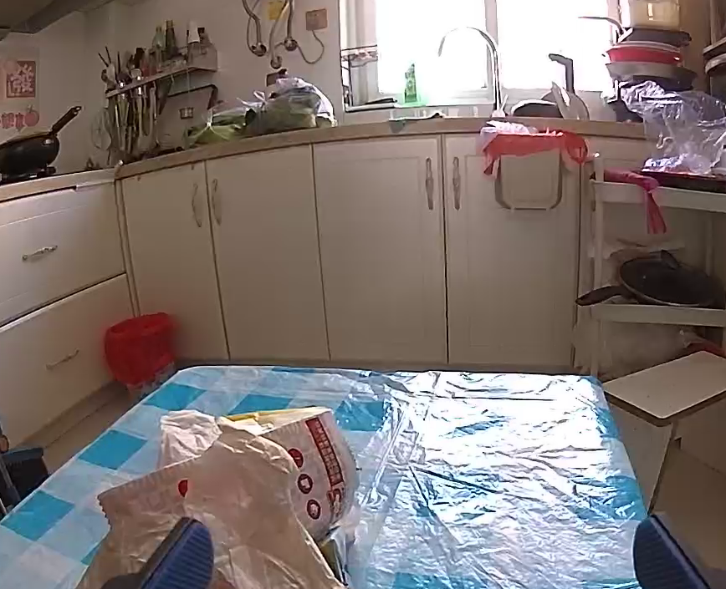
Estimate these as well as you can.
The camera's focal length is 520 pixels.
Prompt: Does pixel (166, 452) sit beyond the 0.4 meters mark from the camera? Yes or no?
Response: no

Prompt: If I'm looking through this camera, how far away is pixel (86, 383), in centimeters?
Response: 148.7 centimeters

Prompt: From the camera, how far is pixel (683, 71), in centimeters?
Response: 128.7 centimeters

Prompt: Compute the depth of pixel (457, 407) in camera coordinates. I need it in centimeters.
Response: 47.5 centimeters

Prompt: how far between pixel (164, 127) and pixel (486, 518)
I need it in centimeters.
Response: 207.1 centimeters

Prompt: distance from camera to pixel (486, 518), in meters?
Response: 0.314 meters

